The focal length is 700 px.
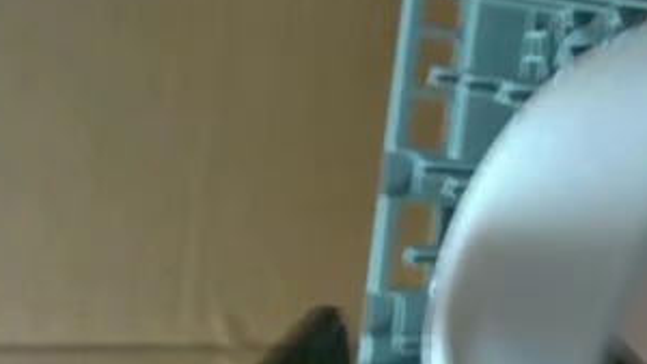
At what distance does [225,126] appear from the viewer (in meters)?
0.63

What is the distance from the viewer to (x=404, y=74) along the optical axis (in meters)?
0.45

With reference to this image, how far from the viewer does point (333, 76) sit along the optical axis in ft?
2.06

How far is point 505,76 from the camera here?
1.468 ft

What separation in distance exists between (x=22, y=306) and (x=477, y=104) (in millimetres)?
424

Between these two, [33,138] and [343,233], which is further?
[343,233]

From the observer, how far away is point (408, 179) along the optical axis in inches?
18.18

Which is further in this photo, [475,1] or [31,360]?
[31,360]

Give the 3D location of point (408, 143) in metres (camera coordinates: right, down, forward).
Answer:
(0.057, -0.026, 0.459)

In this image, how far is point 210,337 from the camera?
672 mm

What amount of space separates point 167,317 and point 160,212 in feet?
0.31

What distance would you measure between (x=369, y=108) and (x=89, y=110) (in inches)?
9.22

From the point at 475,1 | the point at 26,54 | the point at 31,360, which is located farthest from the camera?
the point at 31,360

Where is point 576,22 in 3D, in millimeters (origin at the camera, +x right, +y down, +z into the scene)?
(148, -93, 387)

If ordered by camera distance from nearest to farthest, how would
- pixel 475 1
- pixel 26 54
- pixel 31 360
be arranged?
1. pixel 475 1
2. pixel 26 54
3. pixel 31 360

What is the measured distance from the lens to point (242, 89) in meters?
0.62

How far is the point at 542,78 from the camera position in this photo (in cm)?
42.5

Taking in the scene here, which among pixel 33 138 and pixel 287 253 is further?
pixel 287 253

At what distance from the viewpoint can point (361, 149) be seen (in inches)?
25.54

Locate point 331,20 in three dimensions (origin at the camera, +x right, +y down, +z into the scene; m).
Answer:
(0.007, -0.143, 0.618)

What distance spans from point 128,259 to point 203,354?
0.363ft

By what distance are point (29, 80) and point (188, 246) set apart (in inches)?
7.41

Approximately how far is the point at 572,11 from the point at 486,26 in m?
0.07
